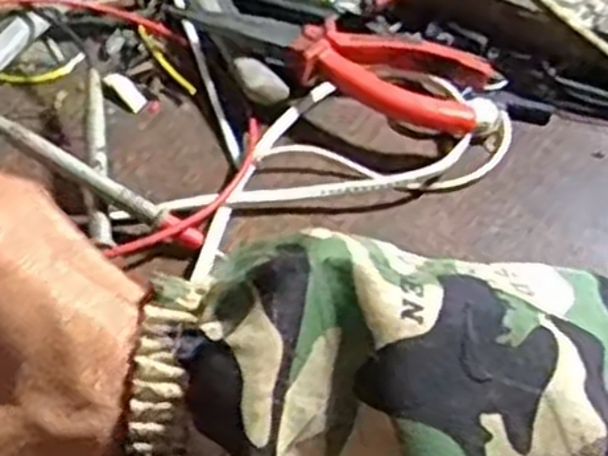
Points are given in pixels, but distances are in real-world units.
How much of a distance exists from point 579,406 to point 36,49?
32.3 cm

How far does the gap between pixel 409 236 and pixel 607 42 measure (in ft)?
0.464

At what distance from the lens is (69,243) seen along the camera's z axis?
0.287 m

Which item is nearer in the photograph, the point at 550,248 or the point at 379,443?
the point at 379,443

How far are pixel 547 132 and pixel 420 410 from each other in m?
0.235

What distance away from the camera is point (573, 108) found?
0.495 m

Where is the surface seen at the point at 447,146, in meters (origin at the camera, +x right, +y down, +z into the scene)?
(0.066, -0.038, 0.467)

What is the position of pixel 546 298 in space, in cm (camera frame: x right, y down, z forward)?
(7.7, 2.2, 32.6)

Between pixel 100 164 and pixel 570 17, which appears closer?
pixel 100 164

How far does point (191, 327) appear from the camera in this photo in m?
0.289

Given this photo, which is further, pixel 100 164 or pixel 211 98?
pixel 211 98

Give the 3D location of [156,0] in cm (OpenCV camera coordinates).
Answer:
(-7.7, -11.9, 51.4)

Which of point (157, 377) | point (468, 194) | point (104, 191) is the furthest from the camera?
point (468, 194)

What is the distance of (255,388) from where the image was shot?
10.73 inches

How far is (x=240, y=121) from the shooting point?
1.519 ft

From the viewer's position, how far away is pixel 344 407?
0.291m

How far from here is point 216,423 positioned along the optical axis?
0.274 metres

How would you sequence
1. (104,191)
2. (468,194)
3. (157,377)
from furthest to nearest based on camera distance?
1. (468,194)
2. (104,191)
3. (157,377)

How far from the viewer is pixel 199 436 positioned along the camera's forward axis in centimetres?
27.8

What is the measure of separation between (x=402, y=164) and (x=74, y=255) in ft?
0.721

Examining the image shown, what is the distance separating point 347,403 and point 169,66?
245 mm

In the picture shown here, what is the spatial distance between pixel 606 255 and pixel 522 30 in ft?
0.422

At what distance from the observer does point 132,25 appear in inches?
19.73
